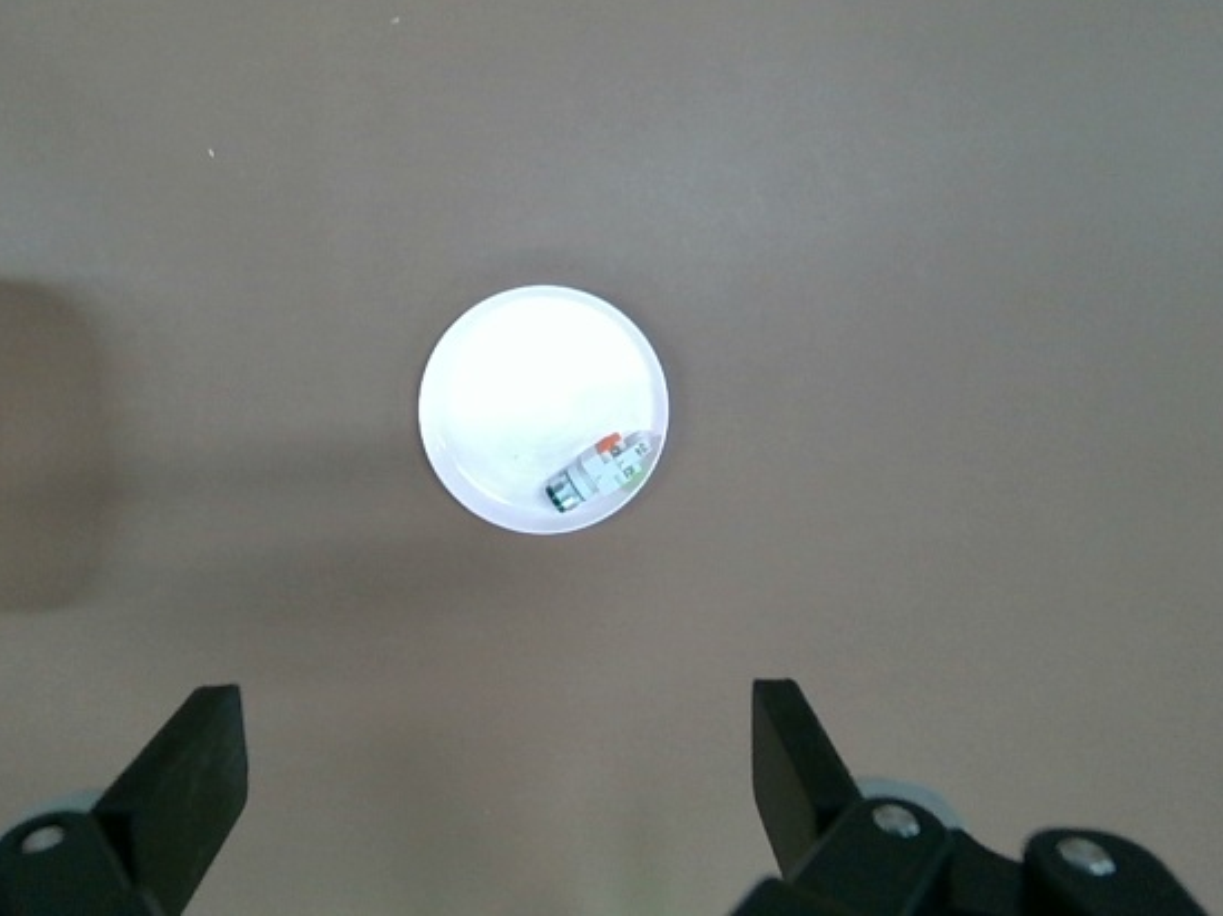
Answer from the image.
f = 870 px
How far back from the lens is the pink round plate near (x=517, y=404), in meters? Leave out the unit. 0.648
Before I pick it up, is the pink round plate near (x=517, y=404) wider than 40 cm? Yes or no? No
